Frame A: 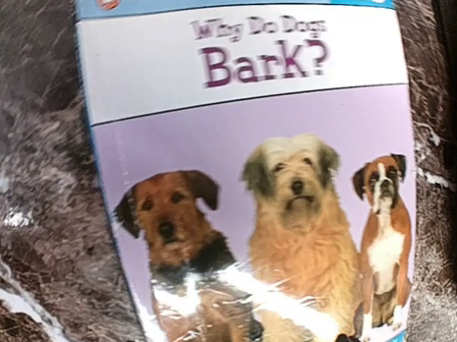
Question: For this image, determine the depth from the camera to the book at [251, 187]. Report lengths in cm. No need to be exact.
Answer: 14 cm.

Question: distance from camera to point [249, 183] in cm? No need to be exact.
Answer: 14 cm.

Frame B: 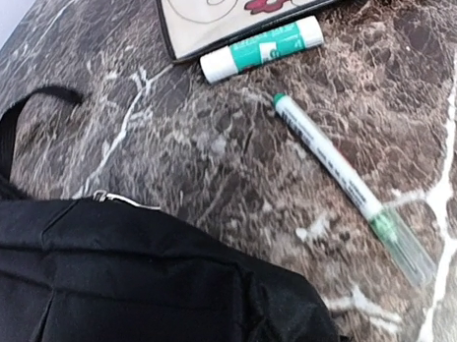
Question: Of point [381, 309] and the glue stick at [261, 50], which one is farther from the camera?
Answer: The glue stick at [261, 50].

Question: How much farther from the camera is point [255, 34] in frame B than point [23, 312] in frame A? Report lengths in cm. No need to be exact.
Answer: 10 cm.

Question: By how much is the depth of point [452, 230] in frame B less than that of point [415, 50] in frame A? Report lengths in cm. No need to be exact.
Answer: 3 cm.

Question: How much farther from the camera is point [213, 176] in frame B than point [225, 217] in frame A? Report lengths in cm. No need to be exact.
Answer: 7 cm.

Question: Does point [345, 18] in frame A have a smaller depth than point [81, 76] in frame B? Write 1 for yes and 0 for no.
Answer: 1

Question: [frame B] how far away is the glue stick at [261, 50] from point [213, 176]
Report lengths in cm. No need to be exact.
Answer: 9 cm.

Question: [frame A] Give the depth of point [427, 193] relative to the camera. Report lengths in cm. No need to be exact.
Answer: 19 cm.

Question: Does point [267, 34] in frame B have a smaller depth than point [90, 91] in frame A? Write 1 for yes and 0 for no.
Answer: 0

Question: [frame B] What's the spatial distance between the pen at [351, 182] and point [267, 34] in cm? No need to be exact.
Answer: 11 cm.

